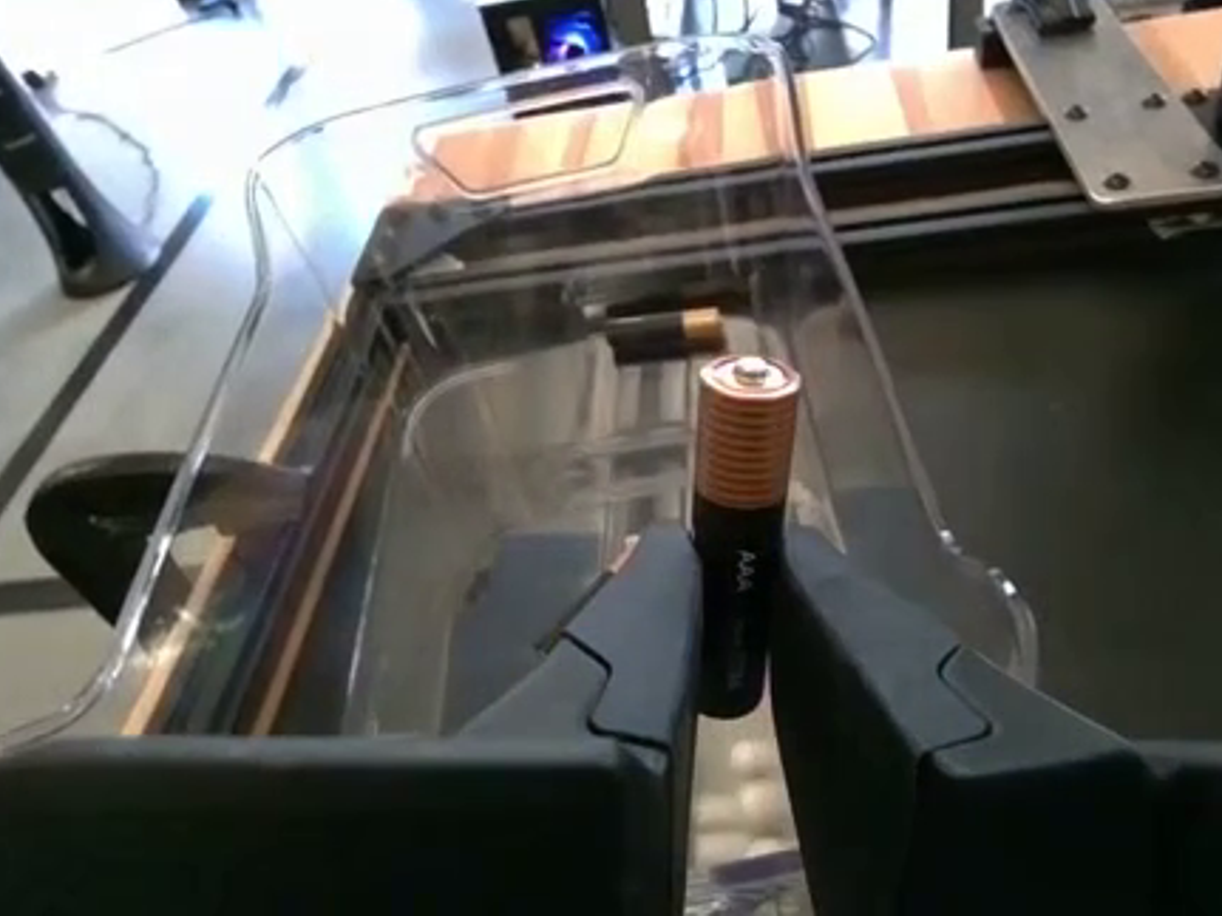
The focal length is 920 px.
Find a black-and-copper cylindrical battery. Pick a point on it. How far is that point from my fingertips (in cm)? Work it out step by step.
Where the fingertips would meet: at (735, 573), depth ≈ 11.0 cm
Black-and-copper cylindrical battery: at (744, 381), depth ≈ 9.5 cm
Forward = object depth − fingertip depth = 9.5 − 11.0 = -1.5 cm
Right of the fingertips ≈ 0.0 cm
Down from the fingertips ≈ -2.2 cm
Total distance = √(forward² + right² + down²) = √((-1.5)² + 0.0² + (-2.2)²) = 2.7 cm
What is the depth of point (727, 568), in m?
0.098
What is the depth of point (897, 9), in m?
2.470
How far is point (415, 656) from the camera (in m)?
0.278
